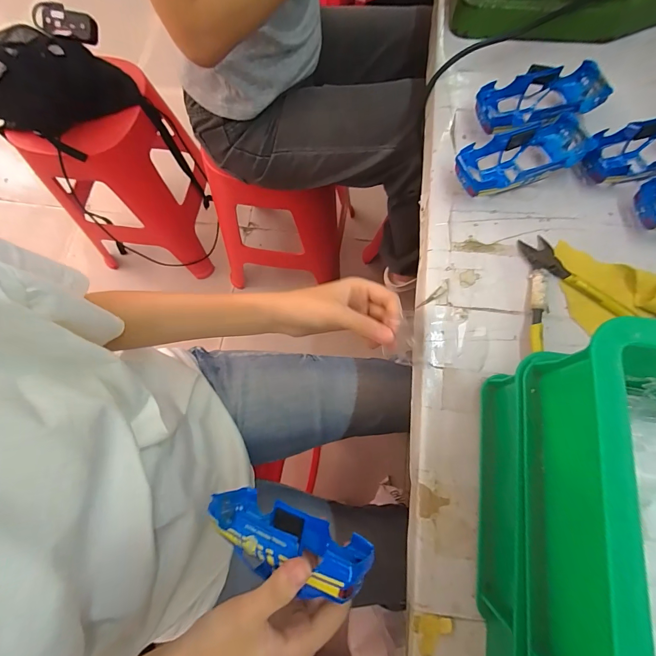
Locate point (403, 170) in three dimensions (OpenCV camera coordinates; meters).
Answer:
(0.127, -0.267, 0.578)

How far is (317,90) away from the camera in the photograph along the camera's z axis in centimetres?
57.4

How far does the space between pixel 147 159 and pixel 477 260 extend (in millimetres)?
863

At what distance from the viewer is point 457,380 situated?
0.310 meters

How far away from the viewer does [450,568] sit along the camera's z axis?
26.7 cm

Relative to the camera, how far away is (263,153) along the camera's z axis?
22.51 inches

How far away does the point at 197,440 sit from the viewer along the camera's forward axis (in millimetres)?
403

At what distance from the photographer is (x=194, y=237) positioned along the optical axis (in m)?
1.082

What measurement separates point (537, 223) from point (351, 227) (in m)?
0.932

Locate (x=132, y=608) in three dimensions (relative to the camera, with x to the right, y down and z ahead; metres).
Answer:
(-0.186, 0.267, 0.325)

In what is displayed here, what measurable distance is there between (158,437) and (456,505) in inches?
10.93

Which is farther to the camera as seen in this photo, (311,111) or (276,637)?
(311,111)

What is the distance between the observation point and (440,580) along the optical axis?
265 millimetres

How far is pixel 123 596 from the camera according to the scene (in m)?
0.314

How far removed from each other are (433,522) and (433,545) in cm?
1.7

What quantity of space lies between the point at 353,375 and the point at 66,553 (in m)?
0.359

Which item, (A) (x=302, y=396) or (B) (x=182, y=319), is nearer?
(B) (x=182, y=319)

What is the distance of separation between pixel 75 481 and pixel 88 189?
843 mm

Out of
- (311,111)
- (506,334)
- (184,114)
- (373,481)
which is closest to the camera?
(506,334)

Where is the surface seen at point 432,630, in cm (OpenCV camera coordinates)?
(7.8, 22.5, 25.3)

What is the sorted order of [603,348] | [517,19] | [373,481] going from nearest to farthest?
[603,348], [517,19], [373,481]

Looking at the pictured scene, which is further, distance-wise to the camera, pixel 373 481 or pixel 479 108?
pixel 373 481

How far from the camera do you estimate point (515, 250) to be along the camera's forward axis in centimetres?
34.6
